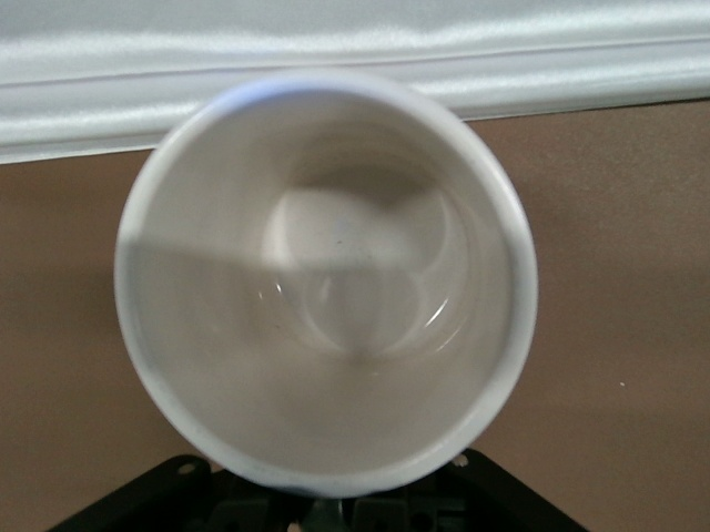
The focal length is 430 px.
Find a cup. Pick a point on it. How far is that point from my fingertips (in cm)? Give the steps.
Where the fingertips would meet: pixel (329, 423), depth ≈ 16.4 cm
Cup: pixel (326, 274), depth ≈ 17.5 cm
Forward = object depth − fingertip depth = 17.5 − 16.4 = 1.1 cm
Right of the fingertips ≈ -0.2 cm
Down from the fingertips ≈ -5.7 cm
Straight-line distance = √(forward² + right² + down²) = √(1.1² + (-0.2)² + (-5.7)²) = 5.8 cm
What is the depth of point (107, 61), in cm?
17.8
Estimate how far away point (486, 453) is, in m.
0.174
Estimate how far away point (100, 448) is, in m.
0.193
